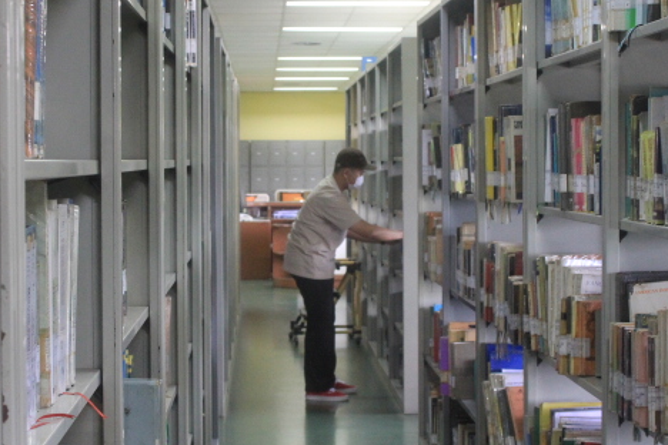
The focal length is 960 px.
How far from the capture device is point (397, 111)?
644 cm

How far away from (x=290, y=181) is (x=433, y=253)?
13.3m

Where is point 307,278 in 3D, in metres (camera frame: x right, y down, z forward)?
(-0.18, 0.38, 6.42)

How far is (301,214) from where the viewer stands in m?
6.46

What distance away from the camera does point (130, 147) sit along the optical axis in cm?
235

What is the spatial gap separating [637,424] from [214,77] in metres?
3.77

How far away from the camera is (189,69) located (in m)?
3.62

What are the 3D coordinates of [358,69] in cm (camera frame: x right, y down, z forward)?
(40, -246, 1532)

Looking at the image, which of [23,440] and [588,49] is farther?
[588,49]

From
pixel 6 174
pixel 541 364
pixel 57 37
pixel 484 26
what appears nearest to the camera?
pixel 6 174

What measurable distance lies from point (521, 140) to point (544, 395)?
0.88 metres

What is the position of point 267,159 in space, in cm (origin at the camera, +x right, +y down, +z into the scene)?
(-127, -122, 1829)

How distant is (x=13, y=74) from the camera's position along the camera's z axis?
105 cm

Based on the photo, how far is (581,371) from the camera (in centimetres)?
279

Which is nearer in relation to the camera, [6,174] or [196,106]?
[6,174]

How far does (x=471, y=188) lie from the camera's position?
4.22 meters

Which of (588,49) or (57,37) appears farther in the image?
(588,49)

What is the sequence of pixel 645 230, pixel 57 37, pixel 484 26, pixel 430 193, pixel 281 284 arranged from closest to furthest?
pixel 57 37 < pixel 645 230 < pixel 484 26 < pixel 430 193 < pixel 281 284

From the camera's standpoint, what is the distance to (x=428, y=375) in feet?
17.5

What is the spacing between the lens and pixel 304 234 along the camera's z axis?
252 inches

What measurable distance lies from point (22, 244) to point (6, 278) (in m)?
0.07

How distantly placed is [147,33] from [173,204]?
0.98 meters

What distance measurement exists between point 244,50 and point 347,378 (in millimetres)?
7014
